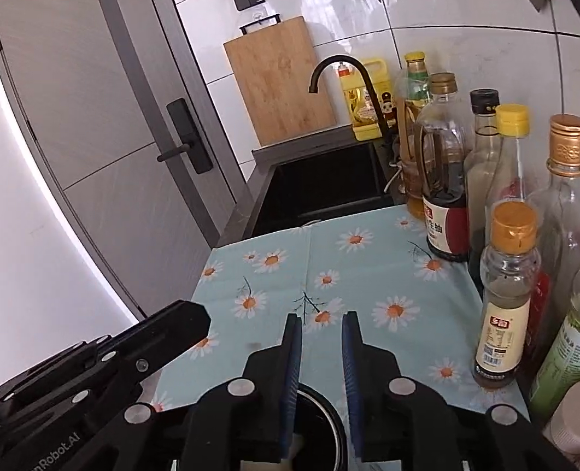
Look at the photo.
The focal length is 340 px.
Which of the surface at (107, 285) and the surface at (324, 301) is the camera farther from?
My answer is the surface at (107, 285).
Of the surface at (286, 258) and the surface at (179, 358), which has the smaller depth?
the surface at (179, 358)
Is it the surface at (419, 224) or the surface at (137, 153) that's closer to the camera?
Pretty sure it's the surface at (419, 224).
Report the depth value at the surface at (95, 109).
Roughly 1.078 m from the viewpoint.
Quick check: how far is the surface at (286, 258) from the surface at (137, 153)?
Best guess: 0.889 m.
